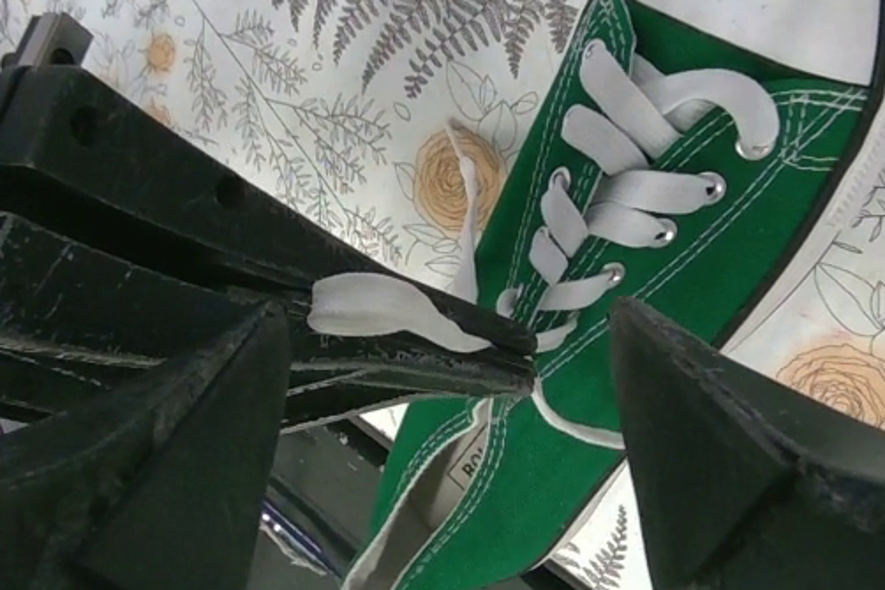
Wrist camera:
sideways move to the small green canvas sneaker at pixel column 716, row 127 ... right by 7cm
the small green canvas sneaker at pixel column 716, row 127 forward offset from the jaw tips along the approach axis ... 6cm
